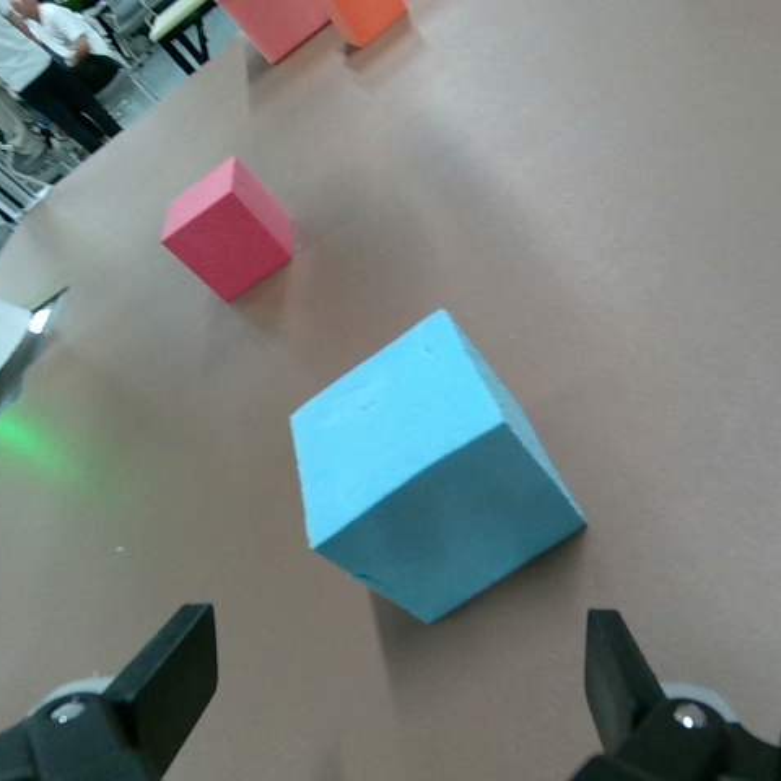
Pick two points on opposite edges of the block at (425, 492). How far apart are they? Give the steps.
Physical size ≈ 8.0 cm
Edges: (349, 373), (485, 587)
Apparent size = sqrt((485 - 349)^2 + (587 - 373)^2) = 254 px
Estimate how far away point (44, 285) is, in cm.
72.6
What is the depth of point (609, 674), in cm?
12.6
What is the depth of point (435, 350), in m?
0.188
